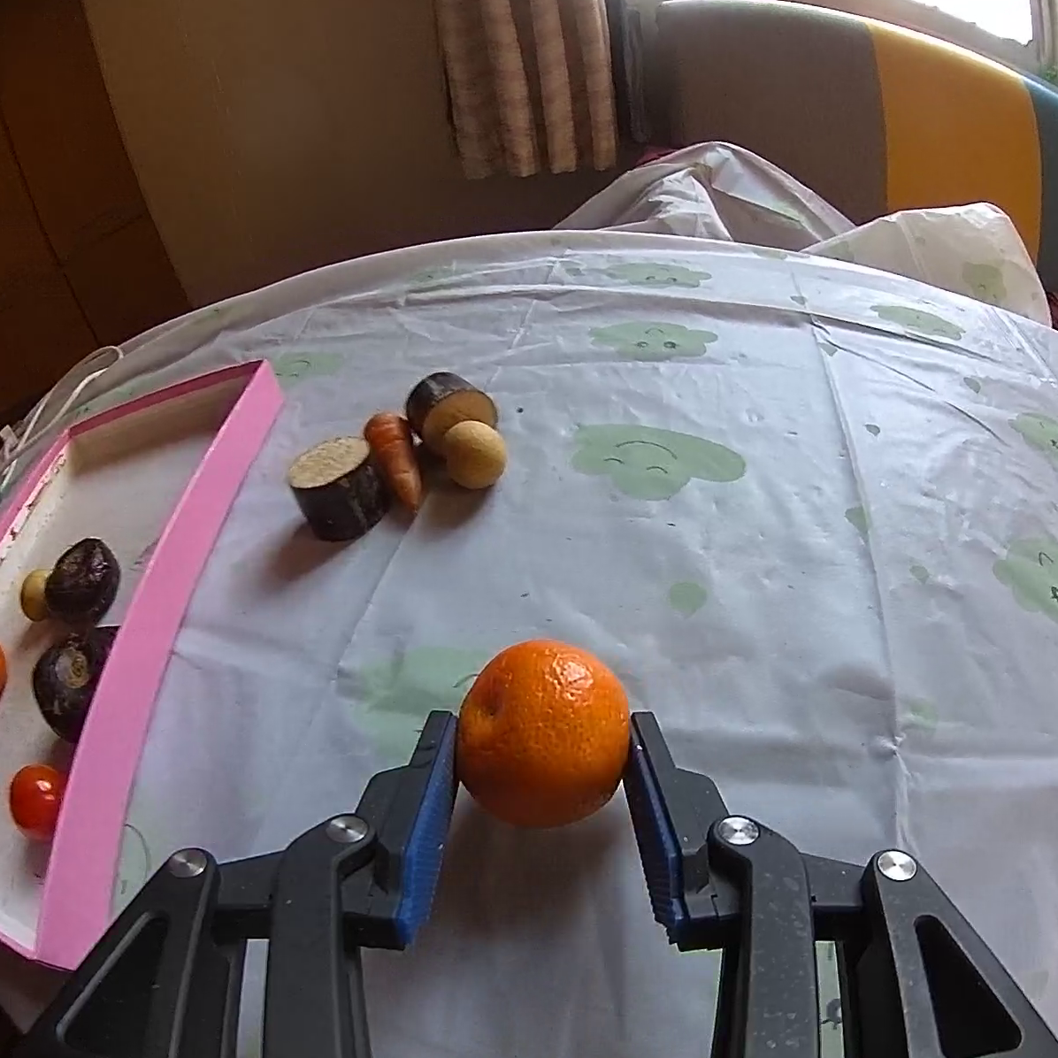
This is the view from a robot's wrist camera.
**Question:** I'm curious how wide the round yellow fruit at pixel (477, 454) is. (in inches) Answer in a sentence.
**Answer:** Side to side, the width of the round yellow fruit at pixel (477, 454) is about 0.9 in.

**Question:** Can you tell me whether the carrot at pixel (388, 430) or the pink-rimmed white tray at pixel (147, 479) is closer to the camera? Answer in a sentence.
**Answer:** From the camera's viewpoint, the closer of the carrot at pixel (388, 430) and the pink-rimmed white tray at pixel (147, 479) is the carrot.

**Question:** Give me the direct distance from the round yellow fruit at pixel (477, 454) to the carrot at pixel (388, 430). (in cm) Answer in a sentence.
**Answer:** Going straight from the round yellow fruit at pixel (477, 454) to the carrot at pixel (388, 430) covers 4.6 cm.

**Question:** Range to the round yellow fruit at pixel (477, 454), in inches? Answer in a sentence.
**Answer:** Looking through the camera, the round yellow fruit at pixel (477, 454) is about 7.6 in away.

